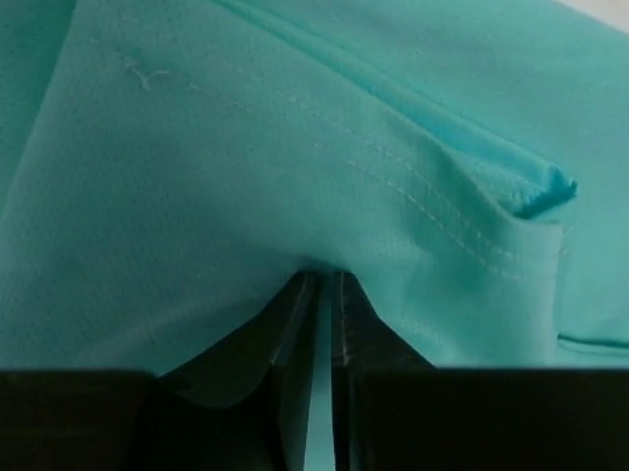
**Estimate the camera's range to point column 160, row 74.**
Around 11.3 centimetres

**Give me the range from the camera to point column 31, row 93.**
Around 11.1 centimetres

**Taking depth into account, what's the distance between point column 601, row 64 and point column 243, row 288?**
Around 10.9 centimetres

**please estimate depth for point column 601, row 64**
Around 13.2 centimetres

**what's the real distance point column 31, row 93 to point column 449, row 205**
Around 10.3 centimetres

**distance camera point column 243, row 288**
Around 14.8 centimetres

